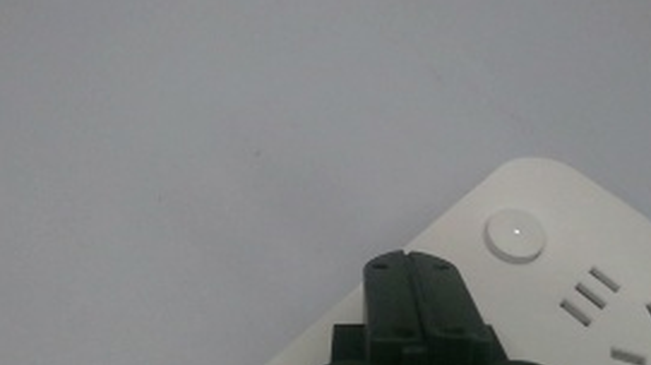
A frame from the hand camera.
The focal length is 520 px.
Q1. Which would a vertical shutter slit moving right-to-left across the frame expose first, the socket or the round button located at (515, 238)?
A1. The socket

Q2. Suppose a toy car drives from the socket straight to the photo's left side. Does it have to cross the middle of the photo?
A2. Yes

Q3. Does the left side of the frame lie nearer to the round button located at (515, 238) than the right side does?
A3. No

